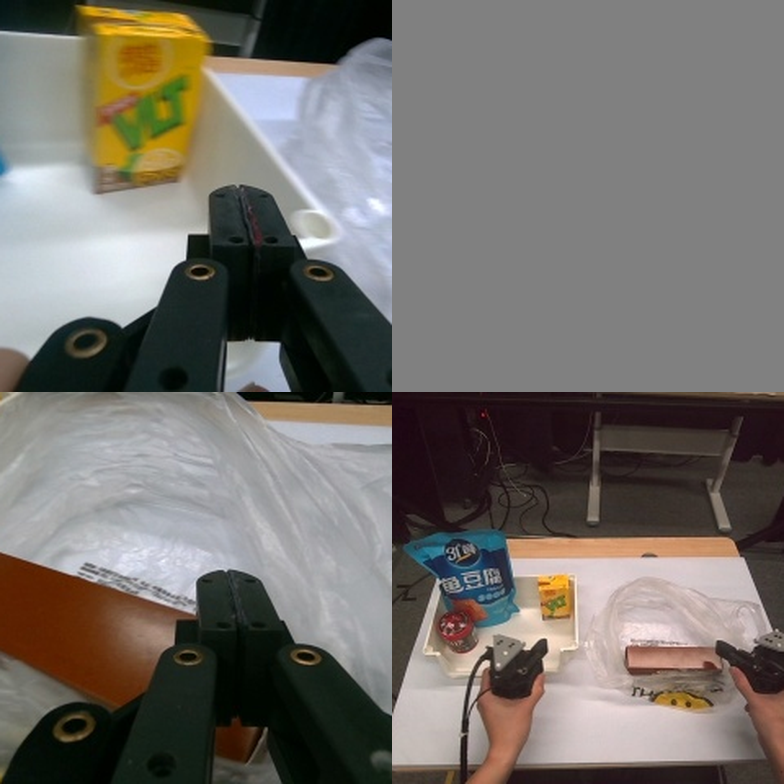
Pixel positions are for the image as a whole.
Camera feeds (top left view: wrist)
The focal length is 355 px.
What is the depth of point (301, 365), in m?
0.07
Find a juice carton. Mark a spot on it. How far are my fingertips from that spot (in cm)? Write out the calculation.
Where the fingertips would meet: pixel (235, 216), depth: about 11.2 cm
Juice carton: pixel (143, 101), depth: about 20.5 cm
Ahead = object depth - fingertip depth = 20.5 - 11.2 = 9.3 cm
Right of the fingertips: about -4.5 cm
Down from the fingertips: about -6.1 cm
Distance = sqrt(ahead^2 + right^2 + down^2) = sqrt(9.3^2 + (-4.5)^2 + (-6.1)^2) = 12.0 cm
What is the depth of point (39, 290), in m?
0.18
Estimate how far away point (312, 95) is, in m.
0.25
